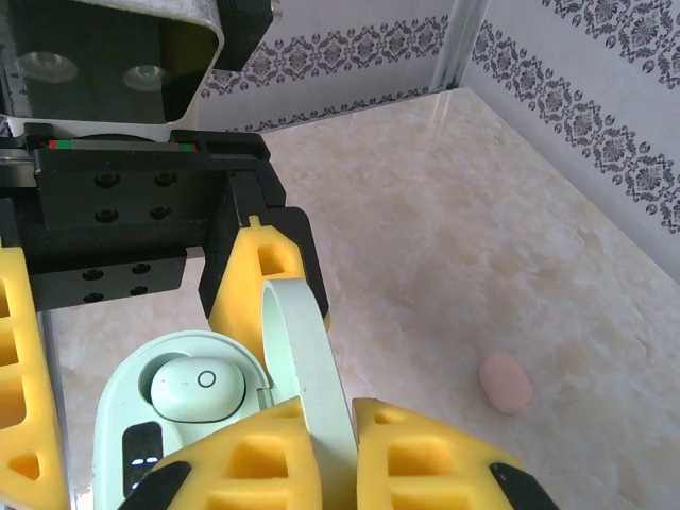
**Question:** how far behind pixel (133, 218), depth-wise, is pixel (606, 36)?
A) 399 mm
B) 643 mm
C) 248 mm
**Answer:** A)

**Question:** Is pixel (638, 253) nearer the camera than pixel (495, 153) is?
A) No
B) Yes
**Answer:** B)

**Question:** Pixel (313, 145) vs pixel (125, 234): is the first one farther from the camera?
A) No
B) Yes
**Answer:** B)

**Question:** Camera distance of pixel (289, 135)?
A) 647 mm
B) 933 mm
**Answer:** A)

